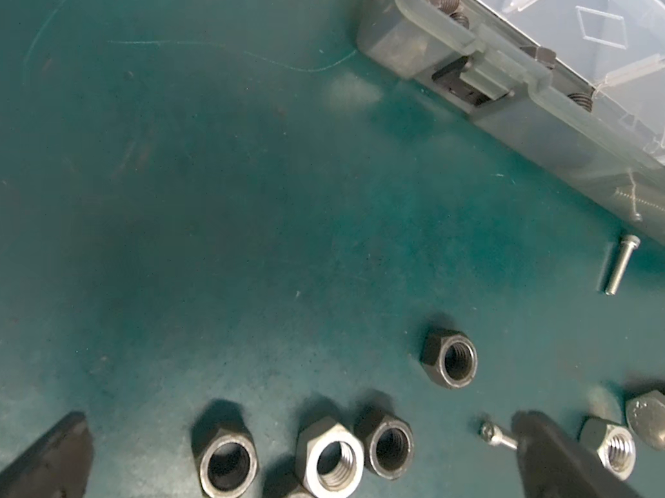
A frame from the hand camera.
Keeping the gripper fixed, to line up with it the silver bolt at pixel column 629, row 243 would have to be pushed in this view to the left.
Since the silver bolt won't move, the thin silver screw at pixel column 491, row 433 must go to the right in the image to meet it.
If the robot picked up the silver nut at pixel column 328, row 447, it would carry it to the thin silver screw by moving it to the right in the frame.
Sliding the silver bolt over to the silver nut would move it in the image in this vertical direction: down.
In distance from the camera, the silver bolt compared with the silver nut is farther.
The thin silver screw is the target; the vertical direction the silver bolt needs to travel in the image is down.
